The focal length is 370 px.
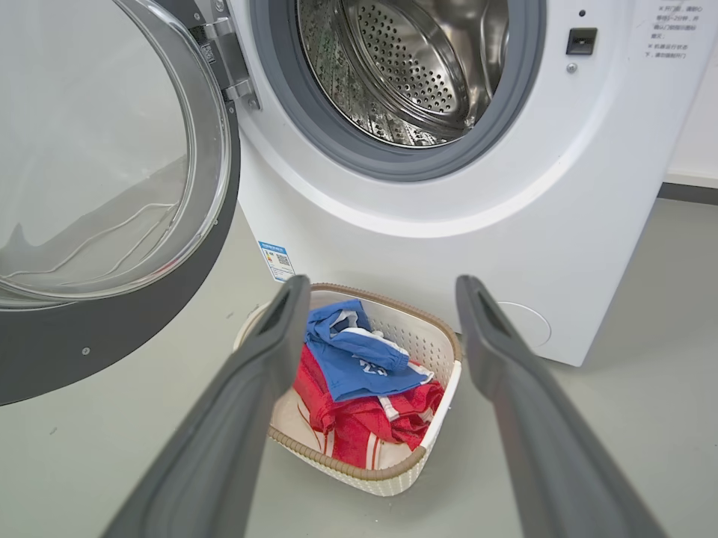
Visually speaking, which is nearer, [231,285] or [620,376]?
[620,376]

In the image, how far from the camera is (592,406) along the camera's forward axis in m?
0.547

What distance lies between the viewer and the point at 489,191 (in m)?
0.449

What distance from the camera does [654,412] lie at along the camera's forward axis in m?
0.524

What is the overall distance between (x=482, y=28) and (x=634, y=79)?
1.513ft

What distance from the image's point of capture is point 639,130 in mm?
317

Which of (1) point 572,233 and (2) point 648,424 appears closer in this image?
(1) point 572,233

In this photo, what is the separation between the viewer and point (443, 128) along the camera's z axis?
780 mm

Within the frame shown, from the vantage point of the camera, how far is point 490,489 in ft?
1.614

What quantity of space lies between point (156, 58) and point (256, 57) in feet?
0.410

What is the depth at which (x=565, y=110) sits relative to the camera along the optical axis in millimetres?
352

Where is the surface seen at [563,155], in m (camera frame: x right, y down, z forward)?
(0.216, -0.120, 0.377)

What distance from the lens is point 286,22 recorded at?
18.51 inches

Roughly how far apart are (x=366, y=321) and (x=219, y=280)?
18.93 inches

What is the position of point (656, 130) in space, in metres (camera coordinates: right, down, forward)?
(0.267, -0.125, 0.311)

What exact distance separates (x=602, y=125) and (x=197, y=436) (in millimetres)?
402

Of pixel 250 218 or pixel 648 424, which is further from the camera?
pixel 250 218

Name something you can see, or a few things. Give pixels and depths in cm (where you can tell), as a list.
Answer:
- basket (431, 340): 54.7 cm
- door (48, 359)
